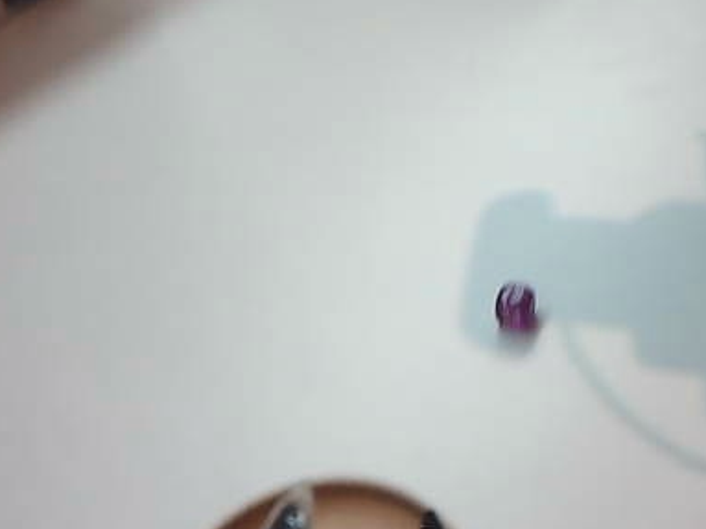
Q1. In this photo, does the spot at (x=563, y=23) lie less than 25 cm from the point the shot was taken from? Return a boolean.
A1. False

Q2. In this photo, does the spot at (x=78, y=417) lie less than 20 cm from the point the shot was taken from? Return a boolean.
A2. False

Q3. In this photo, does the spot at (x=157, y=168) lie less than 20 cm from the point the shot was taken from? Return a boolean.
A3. False

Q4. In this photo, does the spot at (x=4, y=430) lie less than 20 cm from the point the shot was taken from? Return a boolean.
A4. False

